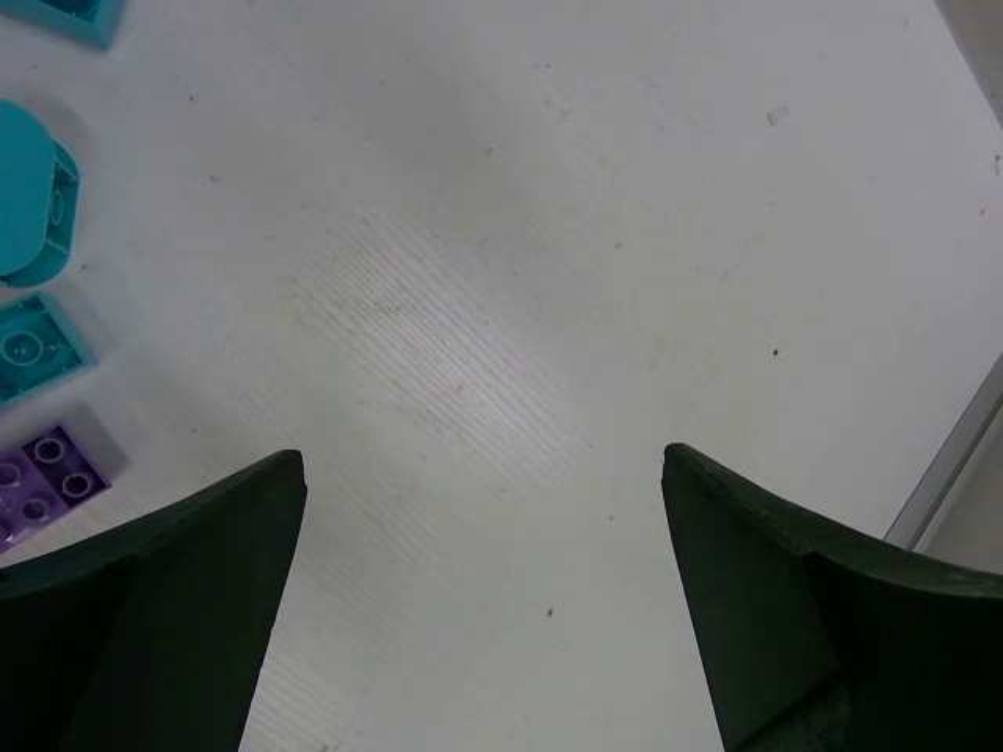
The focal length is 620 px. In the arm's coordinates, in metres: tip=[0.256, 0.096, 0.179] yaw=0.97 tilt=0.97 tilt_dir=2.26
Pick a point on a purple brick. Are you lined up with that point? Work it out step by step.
Purple brick: pixel (47, 477)
Spot straight below the gripper: (371, 433)
Offset right in the image ≈ -0.125 m
Offset up in the image ≈ -0.013 m
Image right, in the arm's axes = (cos(yaw), sin(yaw)) = (cos(0.97), sin(0.97)) = (0.565, 0.825)
Image up, in the arm's axes = (-sin(yaw), cos(yaw)) = (-0.825, 0.565)
Move = offset right * image right + offset up * image up = -0.125 * (0.565, 0.825) + (-0.013) * (-0.825, 0.565) = (-0.060, -0.110) m
New position = tip + move = (0.256, 0.096) + (-0.060, -0.110) = (0.196, -0.014) m
Distance to move = sqrt((-0.060)^2 + (-0.110)^2) = 0.125 m
Lined up (within 0.02 m)? 0.125 >= 0.02, so no
